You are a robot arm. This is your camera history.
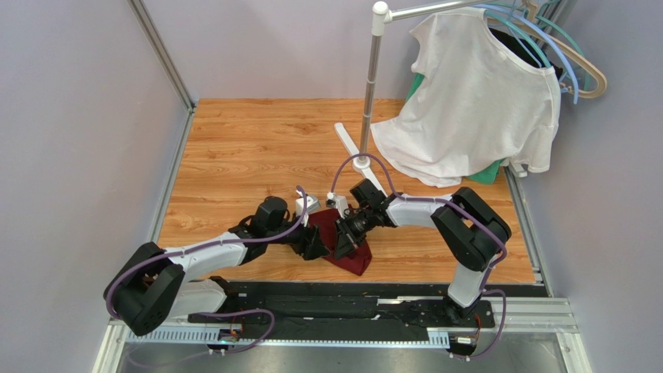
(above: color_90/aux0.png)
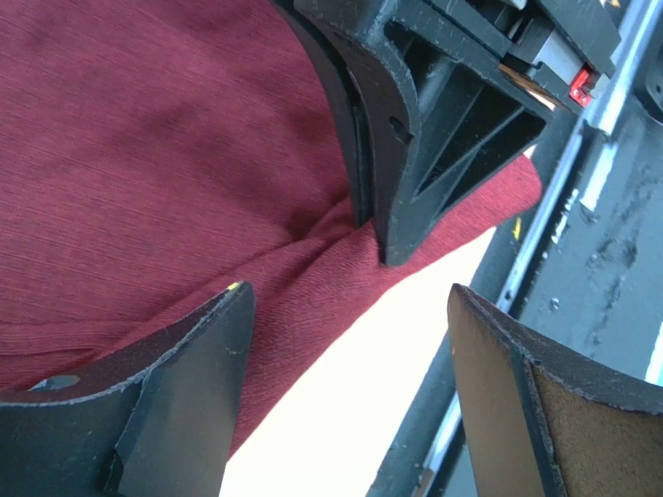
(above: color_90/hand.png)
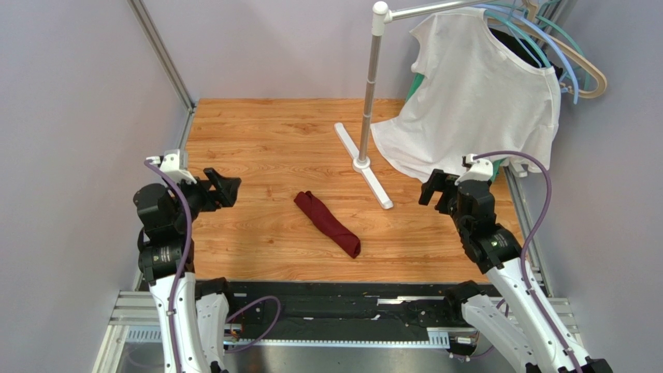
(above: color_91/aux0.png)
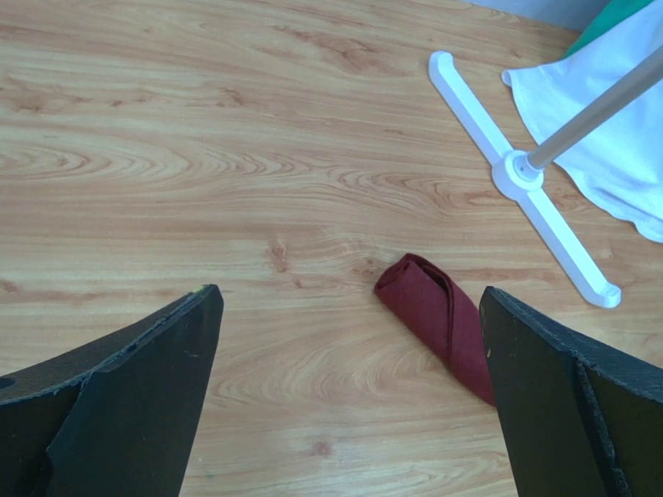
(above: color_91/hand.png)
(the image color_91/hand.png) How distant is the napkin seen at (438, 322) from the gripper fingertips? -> 30.3 centimeters.
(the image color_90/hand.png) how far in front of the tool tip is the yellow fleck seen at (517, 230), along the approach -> 10.7 centimeters.
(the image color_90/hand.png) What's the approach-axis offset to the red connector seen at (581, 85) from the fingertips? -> 4.1 centimeters.
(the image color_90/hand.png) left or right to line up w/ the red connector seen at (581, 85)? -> Right.
